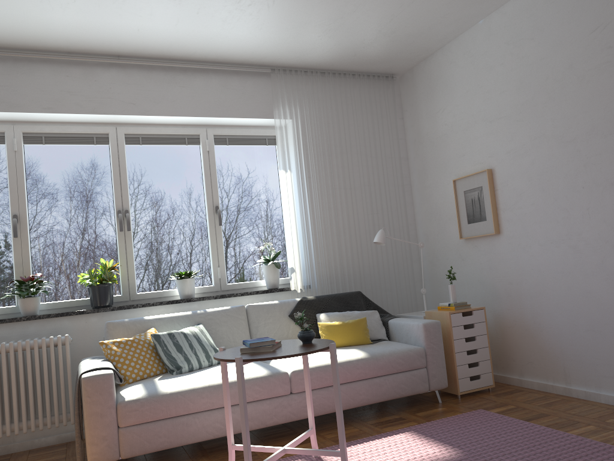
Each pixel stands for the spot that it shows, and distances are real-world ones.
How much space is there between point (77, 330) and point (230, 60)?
8.24ft

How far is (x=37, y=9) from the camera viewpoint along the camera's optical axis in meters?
3.44

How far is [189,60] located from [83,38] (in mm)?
867

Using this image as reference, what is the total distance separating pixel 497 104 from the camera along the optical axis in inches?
164

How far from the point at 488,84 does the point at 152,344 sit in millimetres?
3228

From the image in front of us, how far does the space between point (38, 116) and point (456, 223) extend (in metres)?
3.54

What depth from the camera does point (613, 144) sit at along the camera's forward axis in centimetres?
330

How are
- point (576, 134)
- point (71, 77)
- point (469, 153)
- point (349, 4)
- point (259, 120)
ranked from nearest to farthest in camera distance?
point (576, 134), point (349, 4), point (71, 77), point (469, 153), point (259, 120)

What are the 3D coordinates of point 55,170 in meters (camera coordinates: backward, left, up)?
(-4.26, 2.02, 0.56)

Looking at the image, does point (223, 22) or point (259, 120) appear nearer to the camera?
point (223, 22)

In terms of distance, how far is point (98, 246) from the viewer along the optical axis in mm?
4326

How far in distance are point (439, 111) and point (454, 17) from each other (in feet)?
2.86

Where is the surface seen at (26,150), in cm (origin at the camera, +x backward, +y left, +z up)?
(-419, 221, 70)

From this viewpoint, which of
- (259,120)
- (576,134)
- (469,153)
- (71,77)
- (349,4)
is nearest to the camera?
(576,134)

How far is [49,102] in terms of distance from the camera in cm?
405

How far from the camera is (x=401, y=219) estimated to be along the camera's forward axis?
16.7ft

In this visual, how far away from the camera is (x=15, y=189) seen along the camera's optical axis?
4.10 metres

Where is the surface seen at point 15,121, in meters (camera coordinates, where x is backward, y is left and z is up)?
(-4.15, 2.28, 0.92)

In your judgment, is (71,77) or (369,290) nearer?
(71,77)

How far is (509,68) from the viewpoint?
13.2 feet

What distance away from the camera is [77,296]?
166 inches

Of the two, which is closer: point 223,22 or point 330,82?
point 223,22

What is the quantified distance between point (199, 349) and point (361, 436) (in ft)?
4.02
